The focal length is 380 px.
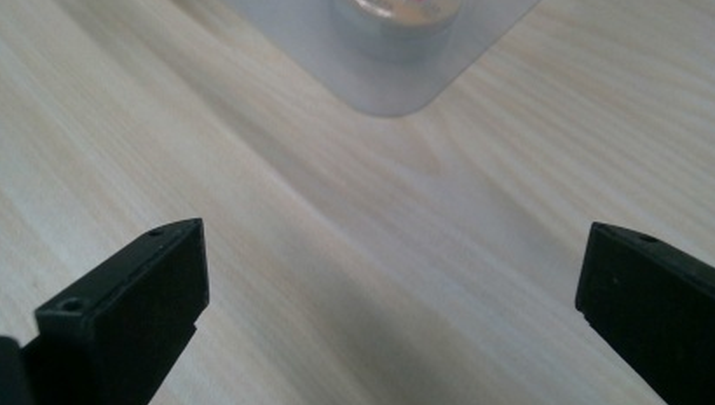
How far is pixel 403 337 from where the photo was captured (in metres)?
0.142

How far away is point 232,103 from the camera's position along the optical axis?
6.84 inches

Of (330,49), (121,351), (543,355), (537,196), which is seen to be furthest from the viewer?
(330,49)

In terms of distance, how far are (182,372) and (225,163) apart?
83mm

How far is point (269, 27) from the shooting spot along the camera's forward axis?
0.190 metres

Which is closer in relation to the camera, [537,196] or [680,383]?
[680,383]

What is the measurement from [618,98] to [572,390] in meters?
0.136

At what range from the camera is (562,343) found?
0.144 m

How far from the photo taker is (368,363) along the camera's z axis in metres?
0.139

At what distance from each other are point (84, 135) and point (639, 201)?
0.245 metres

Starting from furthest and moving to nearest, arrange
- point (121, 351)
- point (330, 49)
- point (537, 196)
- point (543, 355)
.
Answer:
point (330, 49)
point (537, 196)
point (543, 355)
point (121, 351)

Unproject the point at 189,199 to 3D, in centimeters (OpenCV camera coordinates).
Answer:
(-7.0, -0.1, 15.7)

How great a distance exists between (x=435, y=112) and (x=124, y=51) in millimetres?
152

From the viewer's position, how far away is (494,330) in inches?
5.69

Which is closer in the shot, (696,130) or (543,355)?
(543,355)

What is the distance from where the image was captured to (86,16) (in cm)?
18.8

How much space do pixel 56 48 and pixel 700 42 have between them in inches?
12.77

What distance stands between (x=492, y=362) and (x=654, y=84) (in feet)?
0.523

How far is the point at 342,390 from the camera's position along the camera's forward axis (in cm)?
13.5

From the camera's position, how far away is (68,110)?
0.554 ft

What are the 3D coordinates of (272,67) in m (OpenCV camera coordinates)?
(-0.041, -0.065, 0.181)

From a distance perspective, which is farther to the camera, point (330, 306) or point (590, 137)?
point (590, 137)

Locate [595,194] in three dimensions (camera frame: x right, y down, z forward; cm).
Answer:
(10.4, -0.3, 16.6)
